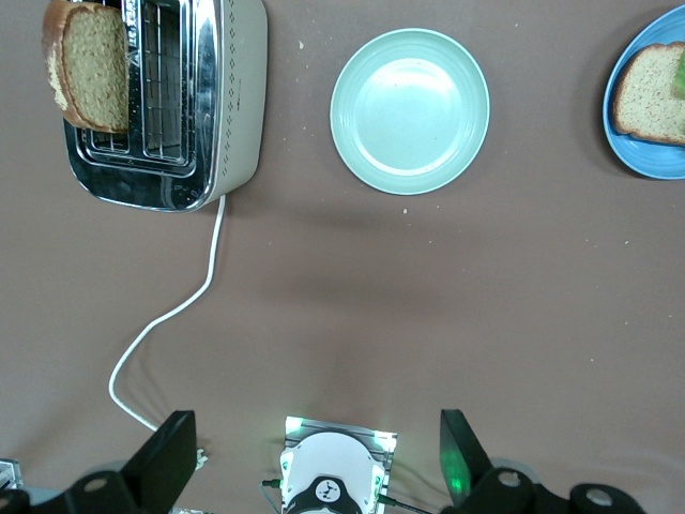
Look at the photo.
Prompt: If this photo were mirrored by mistake, on which side of the slice @ (84, 34) would the toaster @ (196, 58) appear, left or right?
Response: left

Prompt: Once the picture is given a quarter turn to the left, is the slice @ (84, 34) positioned higher or lower than the toaster @ (196, 58)?
Response: lower

